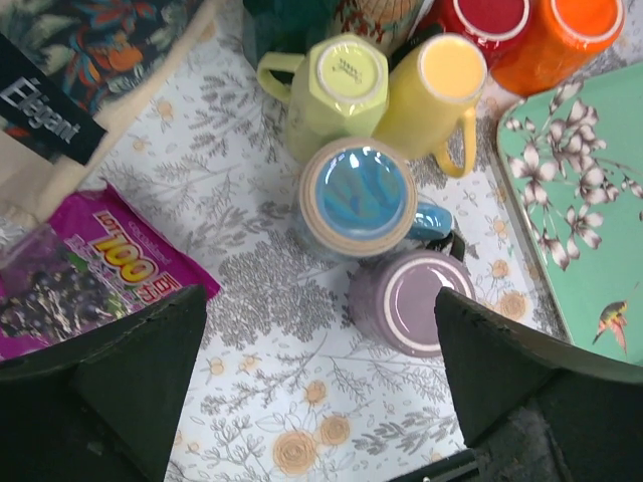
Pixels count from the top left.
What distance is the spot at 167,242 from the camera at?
I'd estimate 0.307 meters.

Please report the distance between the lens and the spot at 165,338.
Approximately 0.112 meters.

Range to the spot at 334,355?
I'd say 0.367 meters.

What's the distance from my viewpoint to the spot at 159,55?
Close to 0.331 meters.

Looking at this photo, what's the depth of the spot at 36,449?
That's 0.063 meters.

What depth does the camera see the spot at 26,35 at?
Depth: 0.225 meters.

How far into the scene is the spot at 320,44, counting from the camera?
Roughly 0.277 meters.

